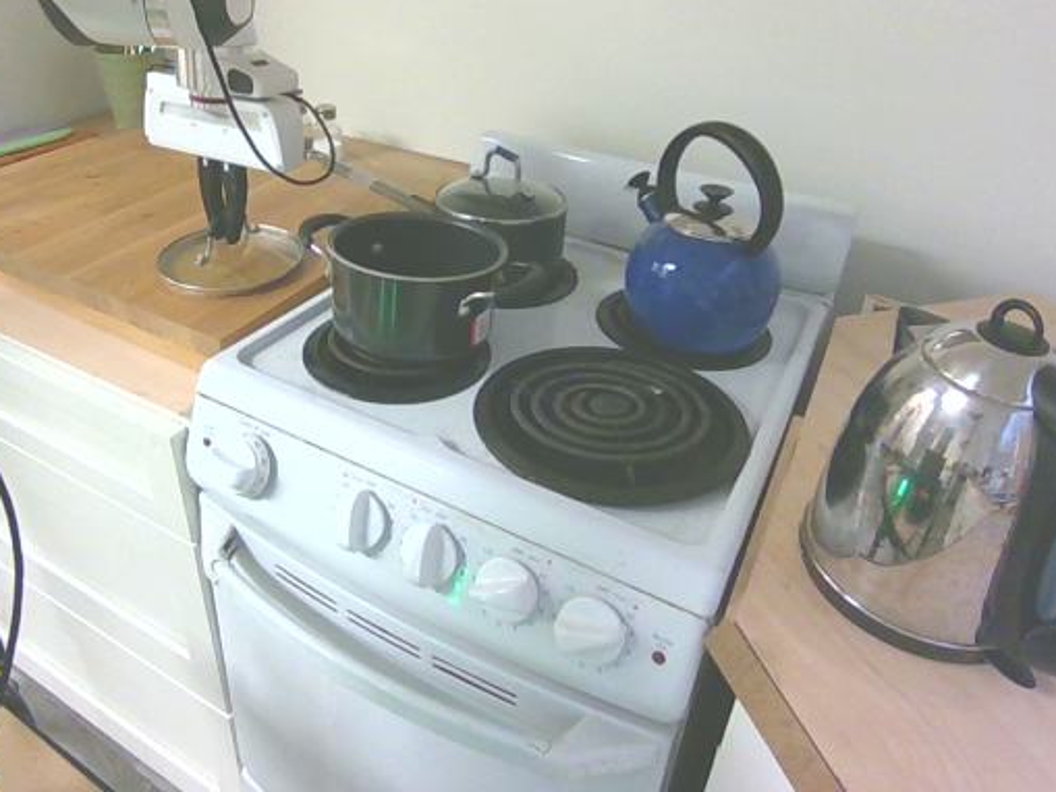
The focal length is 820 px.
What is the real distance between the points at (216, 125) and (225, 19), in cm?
15.7
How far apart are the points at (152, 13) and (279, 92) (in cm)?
14.9
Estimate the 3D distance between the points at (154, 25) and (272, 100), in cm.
14.2
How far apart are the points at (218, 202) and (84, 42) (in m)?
0.23
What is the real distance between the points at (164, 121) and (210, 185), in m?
0.09
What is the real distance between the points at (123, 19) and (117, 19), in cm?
0.6
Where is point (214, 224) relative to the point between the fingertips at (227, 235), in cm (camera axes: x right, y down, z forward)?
-1.1, -1.1, -1.2
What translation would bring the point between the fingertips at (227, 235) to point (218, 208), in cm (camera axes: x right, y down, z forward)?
-0.6, -3.0, -1.4
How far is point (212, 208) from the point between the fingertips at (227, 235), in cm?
3.7
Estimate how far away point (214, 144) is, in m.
0.88
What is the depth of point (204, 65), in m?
0.82
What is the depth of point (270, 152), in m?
0.85
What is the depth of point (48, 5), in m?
0.71
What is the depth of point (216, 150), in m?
0.88
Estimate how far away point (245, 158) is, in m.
0.87
